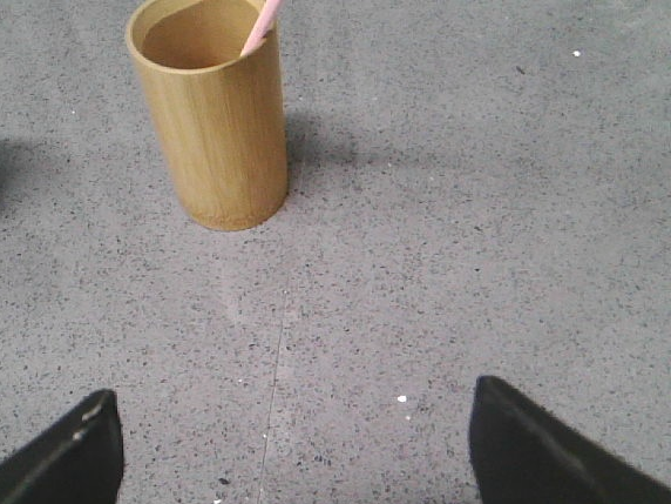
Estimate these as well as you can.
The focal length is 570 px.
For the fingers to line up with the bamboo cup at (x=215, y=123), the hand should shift 0.043 metres left.
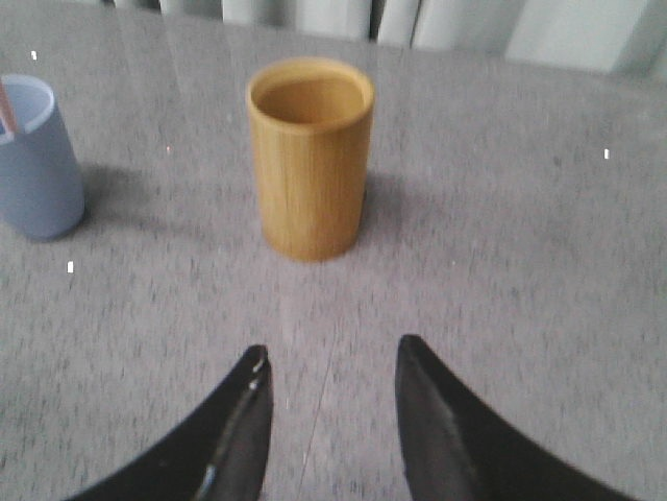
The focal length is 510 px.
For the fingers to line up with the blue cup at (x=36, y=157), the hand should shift 0.193 metres left.
